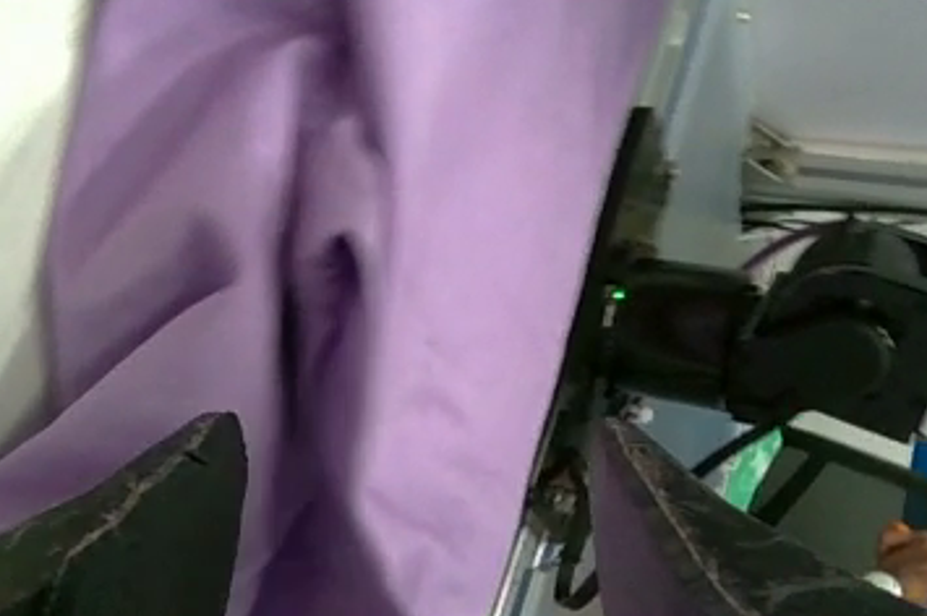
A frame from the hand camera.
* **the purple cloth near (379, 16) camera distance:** 0.19 metres
